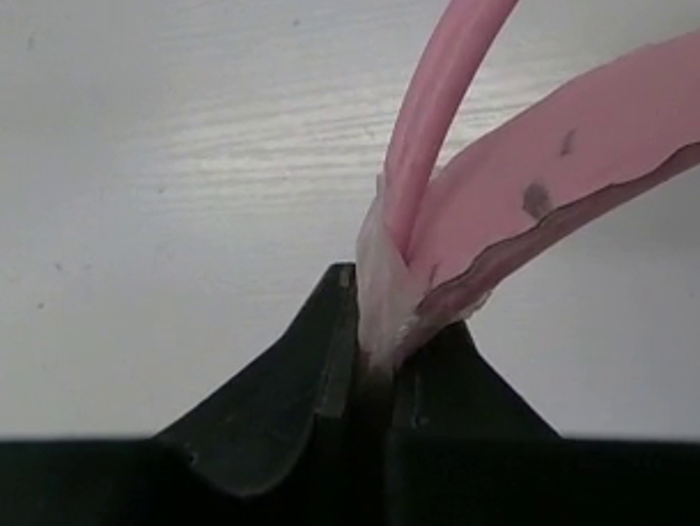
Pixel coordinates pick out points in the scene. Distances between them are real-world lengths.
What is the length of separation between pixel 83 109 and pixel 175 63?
46mm

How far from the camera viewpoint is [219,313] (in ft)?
1.26

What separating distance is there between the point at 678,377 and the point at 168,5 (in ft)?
0.82

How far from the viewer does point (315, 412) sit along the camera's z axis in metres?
0.09

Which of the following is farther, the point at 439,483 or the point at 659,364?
the point at 659,364

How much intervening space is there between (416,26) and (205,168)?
4.13 inches

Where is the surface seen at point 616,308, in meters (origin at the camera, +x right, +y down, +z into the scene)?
(0.101, 0.017, 0.337)

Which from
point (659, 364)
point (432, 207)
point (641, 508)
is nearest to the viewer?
point (641, 508)

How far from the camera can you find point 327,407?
0.295 ft

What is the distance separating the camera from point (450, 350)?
0.10m

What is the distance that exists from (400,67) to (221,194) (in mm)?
91

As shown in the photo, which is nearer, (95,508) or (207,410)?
(95,508)

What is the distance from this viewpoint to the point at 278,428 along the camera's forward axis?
0.09 m

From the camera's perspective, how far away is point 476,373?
0.10 meters

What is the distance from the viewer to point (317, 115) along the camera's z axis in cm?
36.0

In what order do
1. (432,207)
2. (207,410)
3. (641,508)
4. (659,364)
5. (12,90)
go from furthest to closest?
1. (12,90)
2. (659,364)
3. (432,207)
4. (207,410)
5. (641,508)

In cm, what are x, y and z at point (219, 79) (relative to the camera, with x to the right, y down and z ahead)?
(-5.3, -7.5, 37.0)

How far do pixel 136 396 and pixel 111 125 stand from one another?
0.12 metres

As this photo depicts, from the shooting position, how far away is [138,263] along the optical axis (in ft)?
1.28

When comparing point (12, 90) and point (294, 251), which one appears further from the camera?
point (12, 90)

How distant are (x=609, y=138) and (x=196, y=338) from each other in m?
0.30

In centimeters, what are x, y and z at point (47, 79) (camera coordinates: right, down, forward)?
(-12.9, -7.9, 39.1)

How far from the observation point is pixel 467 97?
1.122 feet
